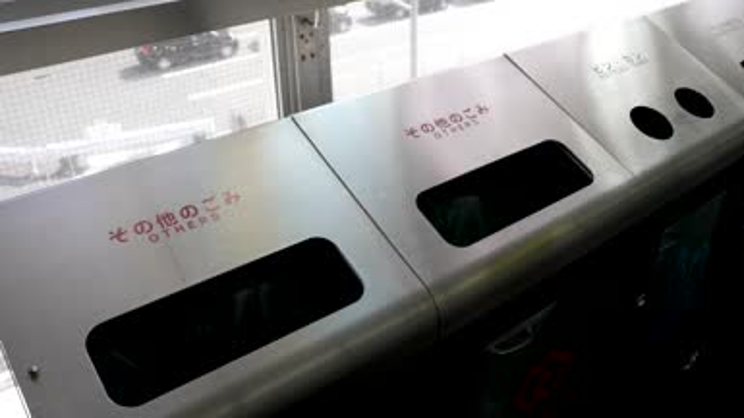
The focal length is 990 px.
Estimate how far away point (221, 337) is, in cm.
179.5
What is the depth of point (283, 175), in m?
1.854
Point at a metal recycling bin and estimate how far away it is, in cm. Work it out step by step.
Position in the image: (654, 148)
Endpoints: (615, 28), (692, 360)
Size in the image = sqrt((692 - 615)^2 + (360 - 28)^2) = 341 px
Real size ≈ 78.9 cm
Depth = focal length * real size / size in the image = 990 * 78.9 / 341 = 229.1 cm
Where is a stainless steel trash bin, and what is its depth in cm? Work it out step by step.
Position in the image: (474, 182)
Endpoints: (296, 117), (609, 233)
Size in the image = sqrt((609 - 296)^2 + (233 - 117)^2) = 334 px
Real size ≈ 66.8 cm
Depth = focal length * real size / size in the image = 990 * 66.8 / 334 = 198.0 cm
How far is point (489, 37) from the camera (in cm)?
298.9
